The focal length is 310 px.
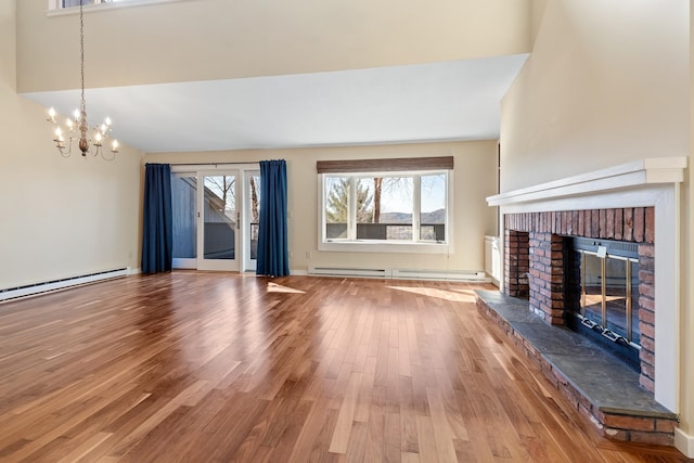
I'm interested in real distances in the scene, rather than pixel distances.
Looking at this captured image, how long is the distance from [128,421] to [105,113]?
4638 mm

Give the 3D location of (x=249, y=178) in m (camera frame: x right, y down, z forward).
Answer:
(-1.88, -1.03, 5.97)

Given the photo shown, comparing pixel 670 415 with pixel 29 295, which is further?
pixel 29 295

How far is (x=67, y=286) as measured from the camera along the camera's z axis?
456 cm

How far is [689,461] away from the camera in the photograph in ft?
4.21

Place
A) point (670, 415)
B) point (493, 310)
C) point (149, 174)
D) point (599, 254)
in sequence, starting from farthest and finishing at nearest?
point (149, 174) → point (493, 310) → point (599, 254) → point (670, 415)

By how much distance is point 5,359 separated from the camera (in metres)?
2.21

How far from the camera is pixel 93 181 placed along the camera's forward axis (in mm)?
4996

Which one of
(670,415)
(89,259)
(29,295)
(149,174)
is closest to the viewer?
(670,415)

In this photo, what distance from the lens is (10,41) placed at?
12.9 feet

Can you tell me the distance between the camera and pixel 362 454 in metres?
1.29

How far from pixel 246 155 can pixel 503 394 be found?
17.8ft

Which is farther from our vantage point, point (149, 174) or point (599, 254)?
point (149, 174)

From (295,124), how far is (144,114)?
2.17 metres

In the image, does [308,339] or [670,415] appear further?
[308,339]

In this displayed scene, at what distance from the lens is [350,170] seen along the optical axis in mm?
5391

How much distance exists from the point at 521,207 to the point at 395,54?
2.00m

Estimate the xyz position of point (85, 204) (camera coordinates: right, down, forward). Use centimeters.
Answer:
(-411, -43, 486)

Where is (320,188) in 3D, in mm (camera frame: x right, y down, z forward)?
(-477, -778, 5543)

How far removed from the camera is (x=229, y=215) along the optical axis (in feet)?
19.8

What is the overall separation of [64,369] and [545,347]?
3.24m

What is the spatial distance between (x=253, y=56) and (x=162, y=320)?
2.96 meters

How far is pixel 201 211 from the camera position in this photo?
6094mm
